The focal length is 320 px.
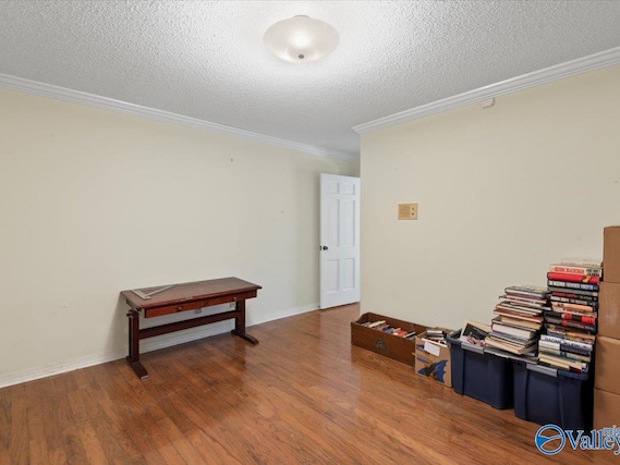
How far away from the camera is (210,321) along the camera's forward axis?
11.0 feet

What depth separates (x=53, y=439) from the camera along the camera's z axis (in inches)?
74.0

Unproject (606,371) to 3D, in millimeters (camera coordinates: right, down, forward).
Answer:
(1722, 812, 1907)

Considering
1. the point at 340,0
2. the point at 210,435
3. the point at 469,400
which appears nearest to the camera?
the point at 340,0

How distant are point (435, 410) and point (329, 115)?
111 inches

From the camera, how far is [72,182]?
9.03 ft

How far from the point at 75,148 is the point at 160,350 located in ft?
6.92

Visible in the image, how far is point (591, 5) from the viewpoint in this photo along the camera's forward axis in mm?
1737

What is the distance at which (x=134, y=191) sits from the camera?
3112 mm

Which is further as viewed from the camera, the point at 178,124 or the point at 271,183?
the point at 271,183

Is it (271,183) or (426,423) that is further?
(271,183)

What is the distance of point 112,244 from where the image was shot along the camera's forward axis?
9.79 feet

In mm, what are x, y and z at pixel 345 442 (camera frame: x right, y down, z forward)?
(211, 1253, 1898)

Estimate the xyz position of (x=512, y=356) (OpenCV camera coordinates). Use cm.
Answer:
(135, 83, 217)

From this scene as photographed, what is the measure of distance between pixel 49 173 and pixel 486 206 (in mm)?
3784

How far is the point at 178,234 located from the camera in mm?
3419

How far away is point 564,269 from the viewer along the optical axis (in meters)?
2.12

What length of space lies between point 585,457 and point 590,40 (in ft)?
8.17

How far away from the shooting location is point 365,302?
3.81 metres

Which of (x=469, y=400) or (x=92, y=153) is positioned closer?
(x=469, y=400)

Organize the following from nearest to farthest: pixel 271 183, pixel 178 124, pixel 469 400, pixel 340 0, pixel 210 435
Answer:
pixel 340 0 < pixel 210 435 < pixel 469 400 < pixel 178 124 < pixel 271 183

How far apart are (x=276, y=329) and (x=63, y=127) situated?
118 inches

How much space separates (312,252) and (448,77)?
2906 mm
